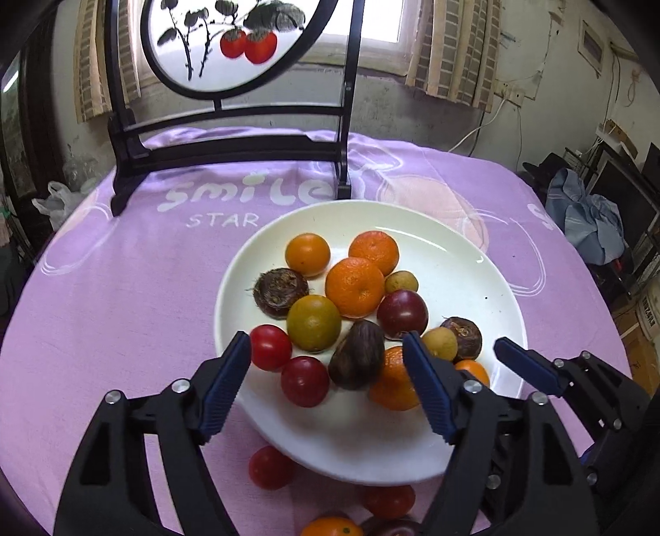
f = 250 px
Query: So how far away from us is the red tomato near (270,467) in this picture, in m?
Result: Along the camera's viewing axis, the red tomato near (270,467) is 0.110 metres out.
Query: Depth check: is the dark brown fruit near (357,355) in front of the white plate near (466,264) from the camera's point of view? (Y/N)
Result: Y
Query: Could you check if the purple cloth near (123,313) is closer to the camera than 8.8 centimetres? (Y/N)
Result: N
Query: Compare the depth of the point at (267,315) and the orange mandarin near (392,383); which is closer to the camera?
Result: Weighing the point at (267,315) against the orange mandarin near (392,383) for camera distance, the nearer is the orange mandarin near (392,383).
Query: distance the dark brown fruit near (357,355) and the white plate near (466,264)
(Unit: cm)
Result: The real-world distance between the dark brown fruit near (357,355) and the white plate near (466,264) is approximately 16.9 centimetres.
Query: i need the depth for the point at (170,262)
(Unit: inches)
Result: The point at (170,262) has a depth from the camera of 8.7 inches.
